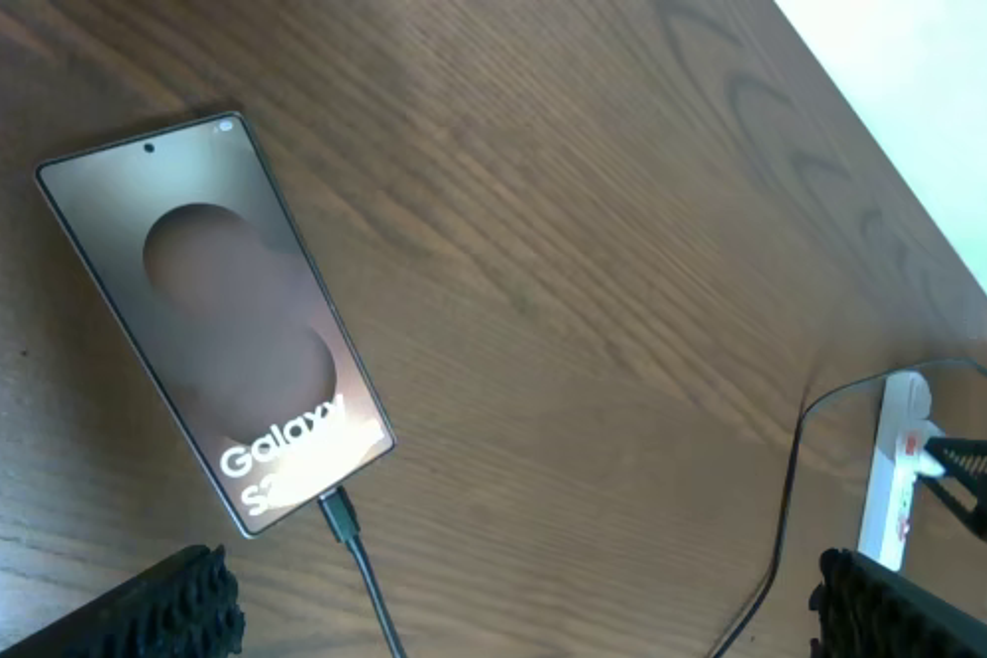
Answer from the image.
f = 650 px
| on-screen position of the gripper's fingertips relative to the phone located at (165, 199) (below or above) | below |
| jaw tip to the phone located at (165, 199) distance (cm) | 22.7 |
